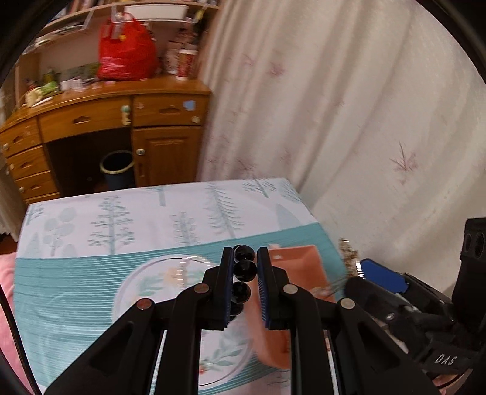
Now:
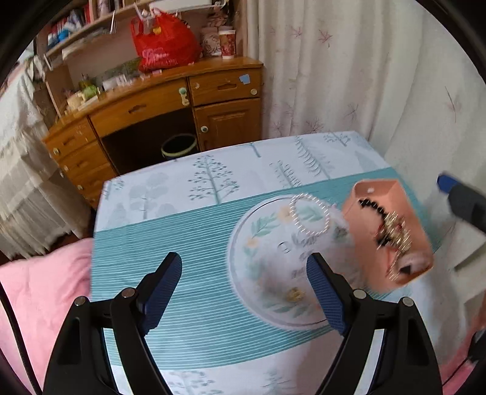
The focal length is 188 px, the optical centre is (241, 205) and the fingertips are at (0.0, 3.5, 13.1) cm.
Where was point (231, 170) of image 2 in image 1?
[132, 218]
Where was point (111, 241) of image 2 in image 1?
[27, 271]
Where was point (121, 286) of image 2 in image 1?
[36, 318]
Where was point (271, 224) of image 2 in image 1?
[156, 285]
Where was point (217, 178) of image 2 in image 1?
[116, 225]
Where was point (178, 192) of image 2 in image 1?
[81, 234]
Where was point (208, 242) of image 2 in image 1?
[99, 293]
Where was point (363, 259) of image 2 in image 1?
[253, 333]
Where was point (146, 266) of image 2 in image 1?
[51, 303]
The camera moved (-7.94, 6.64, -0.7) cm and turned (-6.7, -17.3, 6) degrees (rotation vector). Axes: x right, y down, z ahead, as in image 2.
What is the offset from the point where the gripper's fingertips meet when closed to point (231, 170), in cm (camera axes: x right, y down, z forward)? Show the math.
In image 1: (132, 218)
Lens distortion: too large to triangulate
Estimated depth ≈ 34.7 cm
Right of the camera ≈ -1.9 cm
Down from the camera ≈ -6.7 cm
From the fingertips = (right, down, depth) - fingertips = (-1.9, -6.7, 34.7) - (0.0, 3.5, 13.1) = (-1.9, -10.2, 21.6) cm
Between the fingers? no
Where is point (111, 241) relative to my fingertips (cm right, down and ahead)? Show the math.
In image 1: (27, 271)
Lens distortion: too large to triangulate
Estimated depth ≈ 26.3 cm
Right of the camera ≈ -22.6 cm
Down from the camera ≈ 6.1 cm
From the fingertips = (right, down, depth) - fingertips = (-22.6, 6.1, 26.3) - (0.0, 3.5, 13.1) = (-22.6, 2.6, 13.2) cm
Between the fingers? no
